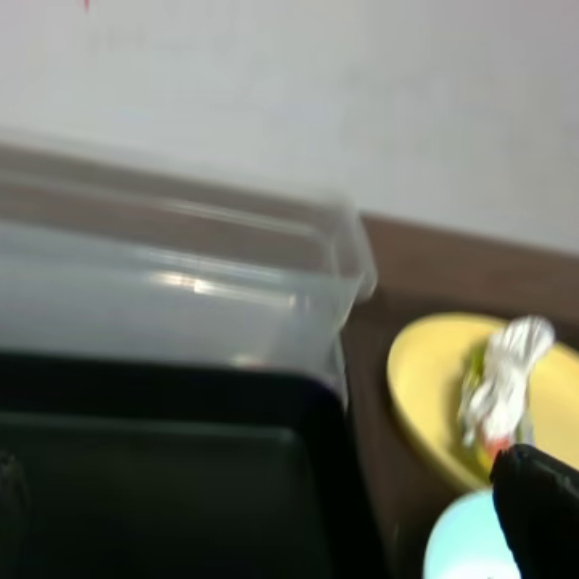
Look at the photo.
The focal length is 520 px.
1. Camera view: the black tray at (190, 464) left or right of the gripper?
Left.
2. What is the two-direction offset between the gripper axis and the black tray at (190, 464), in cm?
4cm to the left and 14cm down.
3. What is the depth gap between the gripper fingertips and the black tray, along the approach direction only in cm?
14cm.
